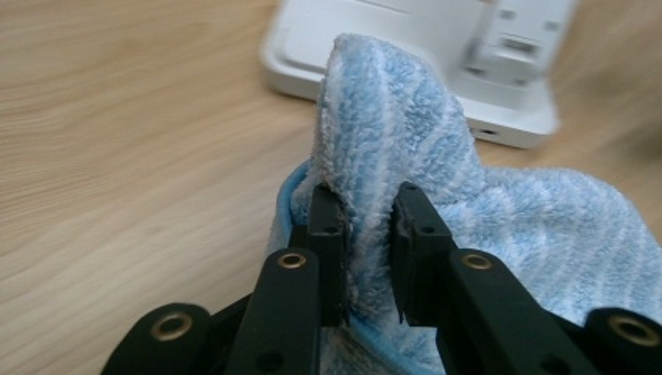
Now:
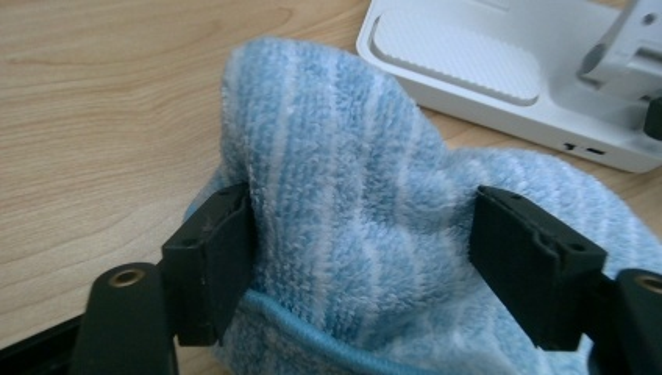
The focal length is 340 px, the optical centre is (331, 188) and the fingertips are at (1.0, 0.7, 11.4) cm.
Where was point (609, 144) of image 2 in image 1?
[499, 125]
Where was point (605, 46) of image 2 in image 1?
[478, 39]
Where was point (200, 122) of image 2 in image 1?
[113, 138]
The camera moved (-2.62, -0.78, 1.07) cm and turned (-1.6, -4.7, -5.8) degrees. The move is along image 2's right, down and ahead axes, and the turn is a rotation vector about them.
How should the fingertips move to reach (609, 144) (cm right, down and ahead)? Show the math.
In image 1: (499, 125)
Lens distortion: small
Without the rotation = (499, 125) rotated by (1.6, 4.7, 5.8) degrees = (543, 132)
Disparity in x = 543 - 609 = -66 px
Pixels from centre = 543 - 331 = 212 px
Depth = (focal length * move right - pixels from centre * move ahead) / disparity = (340 * (-2.62) - 212 * 1.07) / (-66) = (-890.8 - 226.84) / (-66) = -1117.64 / (-66) = 16.9 cm
Right of the camera: about 14.0 cm
Down from the camera: about -2.2 cm
Offset = (right, down, depth) - fingertips = (14.0, -2.2, 16.9) - (1.0, 0.7, 11.4) = (13.0, -2.9, 5.5) cm
Is that point where the fingertips would close? no
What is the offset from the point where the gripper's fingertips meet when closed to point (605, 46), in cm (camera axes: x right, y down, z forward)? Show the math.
In image 1: (478, 39)
Lens distortion: small
Without the rotation = (478, 39) rotated by (1.6, 4.7, 5.8) degrees = (530, 39)
Disparity in x = 530 - 605 = -75 px
Pixels from centre = 530 - 331 = 199 px
Depth = (focal length * move right - pixels from centre * move ahead) / disparity = (340 * (-2.62) - 199 * 1.07) / (-75) = (-890.8 - 212.93) / (-75) = -1103.73 / (-75) = 14.7 cm
Right of the camera: about 12.0 cm
Down from the camera: about -6.2 cm
Offset = (right, down, depth) - fingertips = (12.0, -6.2, 14.7) - (1.0, 0.7, 11.4) = (11.0, -6.9, 3.3) cm
Is that point where the fingertips would close? no
